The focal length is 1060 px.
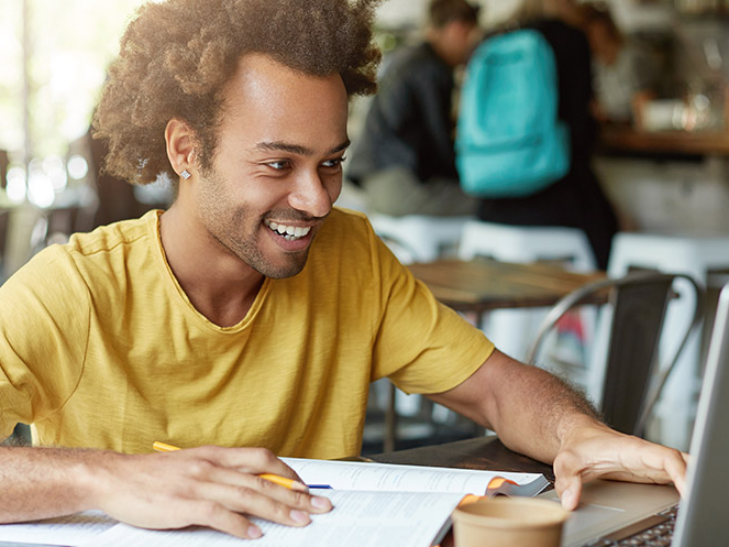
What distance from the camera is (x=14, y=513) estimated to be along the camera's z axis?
1.01 metres

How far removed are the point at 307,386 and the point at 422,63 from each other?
2.97 metres

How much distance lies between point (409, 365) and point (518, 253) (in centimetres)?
234

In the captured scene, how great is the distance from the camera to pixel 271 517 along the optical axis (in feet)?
3.20

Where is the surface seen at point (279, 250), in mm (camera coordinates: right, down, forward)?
(-109, -30, 1363)

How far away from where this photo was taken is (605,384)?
7.49 ft

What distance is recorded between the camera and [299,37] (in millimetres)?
1361

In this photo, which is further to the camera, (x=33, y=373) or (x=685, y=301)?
(x=685, y=301)

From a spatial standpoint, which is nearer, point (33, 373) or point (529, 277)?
point (33, 373)

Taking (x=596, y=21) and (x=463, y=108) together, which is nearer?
(x=463, y=108)

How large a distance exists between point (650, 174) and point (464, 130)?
4.95 ft

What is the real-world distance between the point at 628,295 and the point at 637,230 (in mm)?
2934

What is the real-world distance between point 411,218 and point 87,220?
2.09 metres

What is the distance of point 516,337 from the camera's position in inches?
146

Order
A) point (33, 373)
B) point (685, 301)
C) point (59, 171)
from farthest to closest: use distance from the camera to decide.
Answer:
point (59, 171)
point (685, 301)
point (33, 373)

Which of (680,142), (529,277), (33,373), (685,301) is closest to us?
(33,373)

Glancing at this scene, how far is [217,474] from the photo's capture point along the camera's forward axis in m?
1.00

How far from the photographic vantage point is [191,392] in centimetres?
138

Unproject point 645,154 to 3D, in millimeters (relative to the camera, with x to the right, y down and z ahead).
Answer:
(1342, -566, 5059)

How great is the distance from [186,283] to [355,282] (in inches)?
10.8

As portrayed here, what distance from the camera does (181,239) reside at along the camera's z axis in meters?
1.42

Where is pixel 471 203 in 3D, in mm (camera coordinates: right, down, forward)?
(442, -292, 4391)

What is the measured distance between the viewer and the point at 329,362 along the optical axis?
1.52 metres
